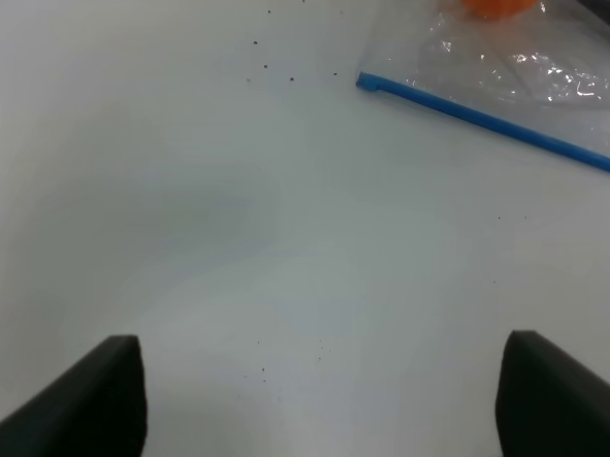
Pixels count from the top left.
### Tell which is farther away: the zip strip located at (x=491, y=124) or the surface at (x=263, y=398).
The zip strip located at (x=491, y=124).

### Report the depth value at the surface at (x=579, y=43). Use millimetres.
405 mm.

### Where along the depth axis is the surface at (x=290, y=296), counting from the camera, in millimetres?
336 mm.

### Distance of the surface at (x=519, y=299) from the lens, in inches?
14.2 in.

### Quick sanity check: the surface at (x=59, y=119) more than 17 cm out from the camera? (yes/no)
Yes.

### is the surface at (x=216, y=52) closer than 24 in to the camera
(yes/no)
Yes.

